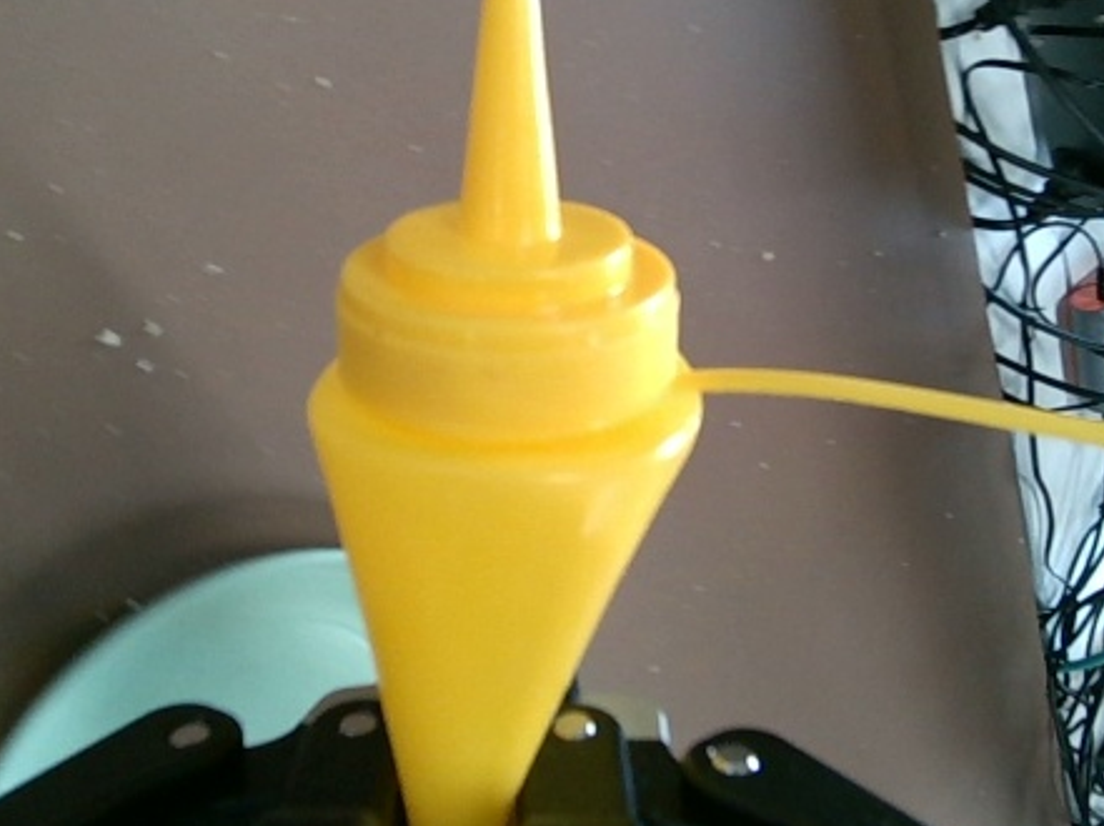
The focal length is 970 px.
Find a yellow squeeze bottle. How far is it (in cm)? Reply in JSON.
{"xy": [506, 411], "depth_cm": 10.2}
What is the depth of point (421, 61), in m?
0.342
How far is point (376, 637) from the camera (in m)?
0.108
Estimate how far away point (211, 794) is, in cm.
10.4
